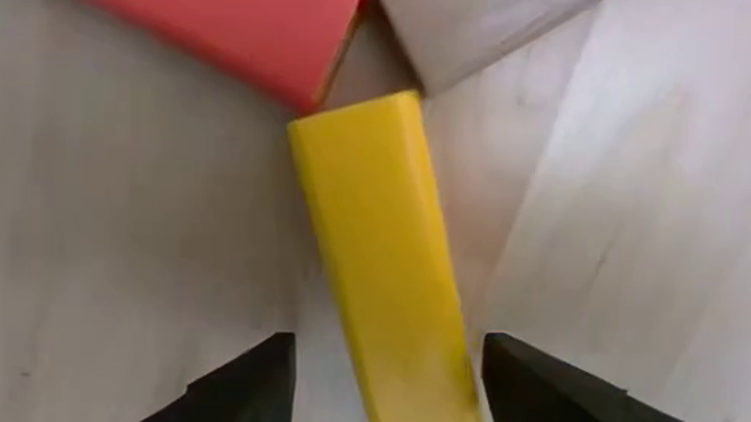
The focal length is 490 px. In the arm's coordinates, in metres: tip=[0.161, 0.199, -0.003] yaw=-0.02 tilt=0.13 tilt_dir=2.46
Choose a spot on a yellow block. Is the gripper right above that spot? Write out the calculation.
Yellow block: pixel (384, 269)
Spot straight below the gripper: (396, 348)
Gap right in the image ≈ -0.002 m
Gap up in the image ≈ 0.023 m
Image right, in the arm's axes = (cos(yaw), sin(yaw)) = (cos(-0.02), sin(-0.02)) = (1.000, -0.020)
Image up, in the arm's axes = (-sin(yaw), cos(yaw)) = (0.020, 1.000)
Move = gap right × image right + gap up × image up = -0.002 × (1.000, -0.020) + 0.023 × (0.020, 1.000) = (-0.002, 0.023) m
Goal = tip + move = (0.161, 0.199) + (-0.002, 0.023) = (0.159, 0.222) m
Length of the move = √((-0.002)² + 0.023²) = 0.023 m
Lined up (within 0.02 m)? 0.023 ≥ 0.02, so no
